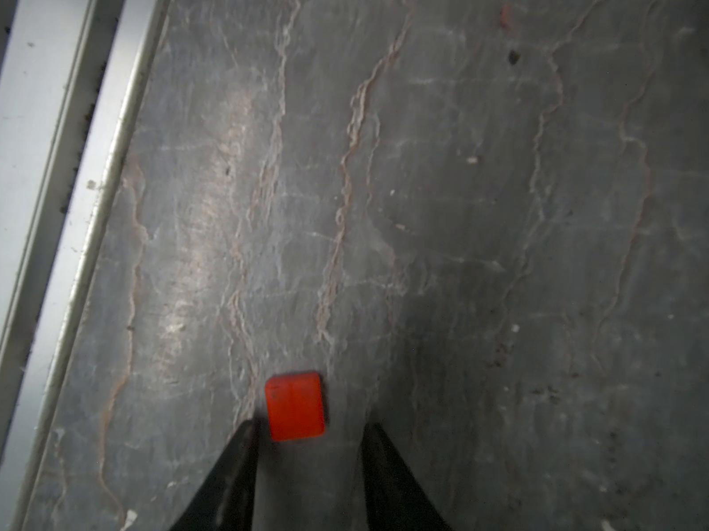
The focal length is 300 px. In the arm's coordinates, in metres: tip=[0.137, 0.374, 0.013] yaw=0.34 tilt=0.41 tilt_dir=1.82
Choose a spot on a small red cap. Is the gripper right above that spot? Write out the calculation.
Small red cap: at (294, 406)
Going straight down, the gripper lands at: (317, 436)
Error right in the picture ≈ -0.007 m
Error up in the picture ≈ 0.010 m
Picture right, in the arm's axes = (cos(yaw), sin(yaw)) = (cos(0.34), sin(0.34)) = (0.943, 0.333)
Picture up, in the arm's axes = (-sin(yaw), cos(yaw)) = (-0.333, 0.943)
Move = error right × picture right + error up × picture up = -0.007 × (0.943, 0.333) + 0.010 × (-0.333, 0.943) = (-0.010, 0.007) m
Target = tip + move = (0.137, 0.374) + (-0.010, 0.007) = (0.127, 0.381) m
Length of the move = √((-0.010)² + 0.007²) = 0.012 m
Lined up (within 0.02 m)? 0.012 < 0.02, so yes
